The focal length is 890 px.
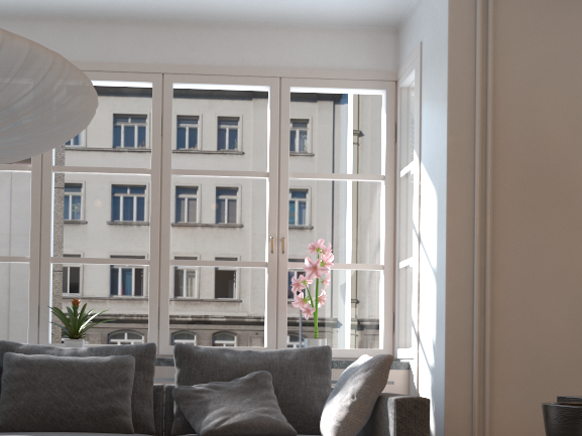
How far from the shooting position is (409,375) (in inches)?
194

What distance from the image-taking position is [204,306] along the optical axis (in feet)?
193

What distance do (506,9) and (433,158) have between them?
78 centimetres

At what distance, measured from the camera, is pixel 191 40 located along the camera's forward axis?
5394 mm

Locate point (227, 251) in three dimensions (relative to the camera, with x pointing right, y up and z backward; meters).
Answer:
(-4.22, -2.20, -59.43)

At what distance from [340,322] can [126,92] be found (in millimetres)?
21326

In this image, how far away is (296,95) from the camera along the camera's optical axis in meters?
60.3

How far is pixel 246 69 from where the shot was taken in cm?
540

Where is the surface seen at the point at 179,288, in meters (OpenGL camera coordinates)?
(-7.48, -4.68, -59.35)

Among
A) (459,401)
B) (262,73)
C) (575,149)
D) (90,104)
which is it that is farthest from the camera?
(262,73)

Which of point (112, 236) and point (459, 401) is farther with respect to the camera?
point (112, 236)

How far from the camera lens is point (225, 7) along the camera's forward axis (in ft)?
17.1

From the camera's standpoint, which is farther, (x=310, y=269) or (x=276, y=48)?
(x=276, y=48)

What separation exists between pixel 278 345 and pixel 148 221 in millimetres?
55958

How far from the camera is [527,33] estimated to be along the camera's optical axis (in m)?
4.64

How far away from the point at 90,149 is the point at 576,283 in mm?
58965

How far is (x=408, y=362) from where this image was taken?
4.93m

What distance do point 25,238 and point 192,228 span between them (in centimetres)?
1131

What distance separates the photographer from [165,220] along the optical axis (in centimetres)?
520

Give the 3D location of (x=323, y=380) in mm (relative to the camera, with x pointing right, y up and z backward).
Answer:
(168, -826, -4520)

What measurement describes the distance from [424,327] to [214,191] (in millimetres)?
55820

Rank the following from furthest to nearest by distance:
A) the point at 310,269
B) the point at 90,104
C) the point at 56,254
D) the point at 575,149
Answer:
the point at 56,254, the point at 310,269, the point at 575,149, the point at 90,104

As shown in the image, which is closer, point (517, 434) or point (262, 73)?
point (517, 434)
